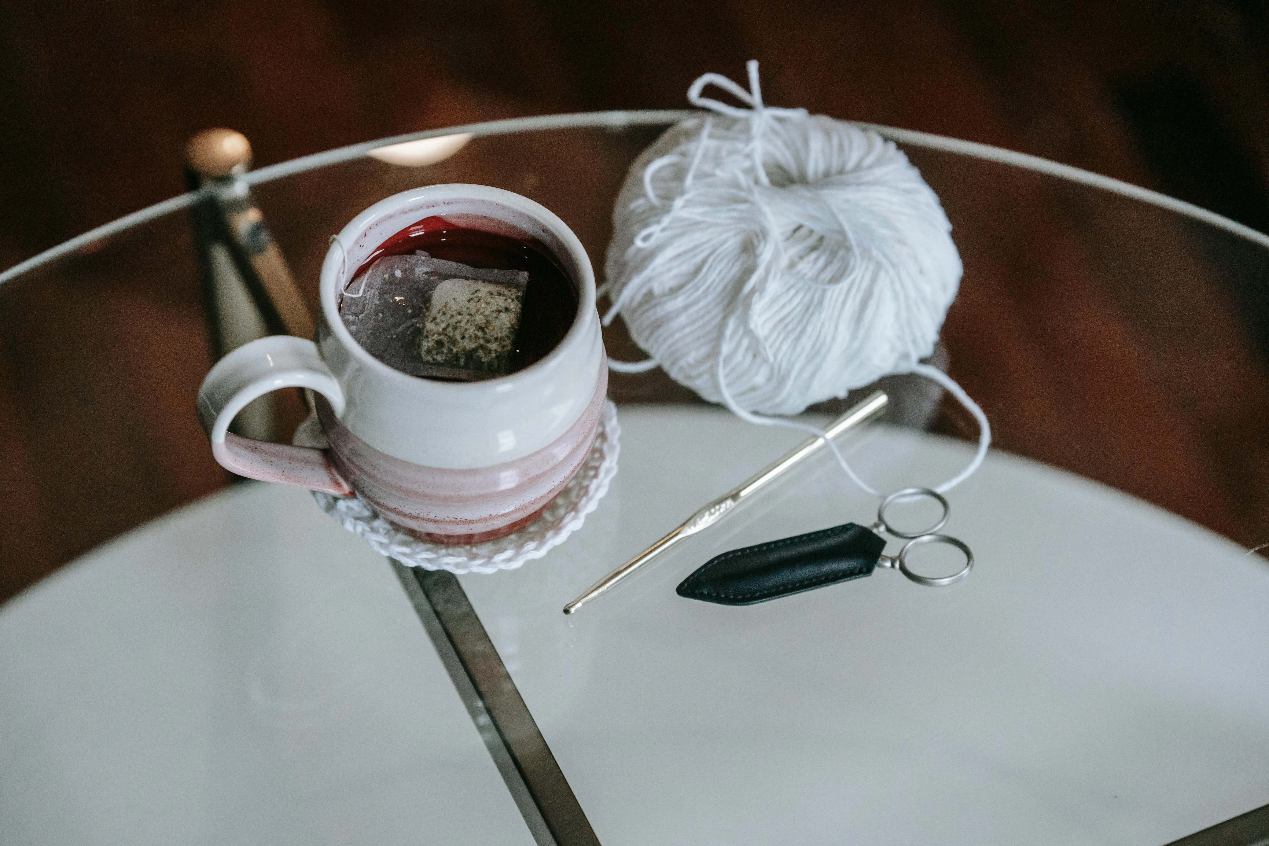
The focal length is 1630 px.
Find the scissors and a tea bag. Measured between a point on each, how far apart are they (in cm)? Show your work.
Scissors: at (822, 558), depth: about 55.4 cm
Tea bag: at (435, 316), depth: about 48.2 cm
Offset in the image plane: about 14.5 cm
Depth offset = 55.4 - 48.2 = 7.2 cm
Distance = sqrt(offset in the image plane^2 + depth offset^2) = sqrt(14.5^2 + 7.2^2) = 16.2 cm
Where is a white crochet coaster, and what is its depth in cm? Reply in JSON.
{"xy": [492, 549], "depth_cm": 51.6}
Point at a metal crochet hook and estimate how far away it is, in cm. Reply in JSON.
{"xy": [739, 495], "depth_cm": 56.9}
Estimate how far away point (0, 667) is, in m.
0.553
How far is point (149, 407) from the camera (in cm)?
61.6
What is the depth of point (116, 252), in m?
0.639
